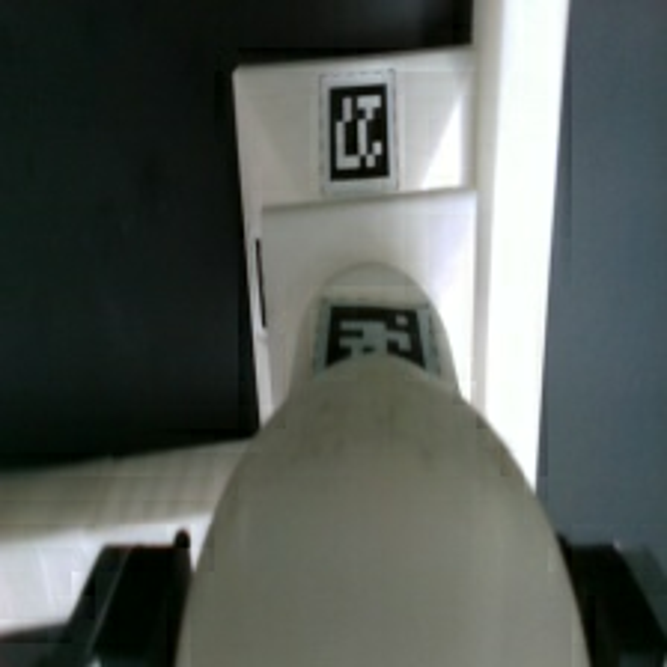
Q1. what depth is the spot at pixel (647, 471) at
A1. Around 8.5 in.

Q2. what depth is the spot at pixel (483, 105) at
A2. Around 6.3 in.

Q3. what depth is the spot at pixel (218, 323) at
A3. Around 7.6 in.

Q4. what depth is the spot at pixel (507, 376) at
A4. Around 6.6 in.

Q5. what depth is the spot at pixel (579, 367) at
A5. Around 8.0 in.

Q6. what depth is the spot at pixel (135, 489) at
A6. Around 7.5 in.

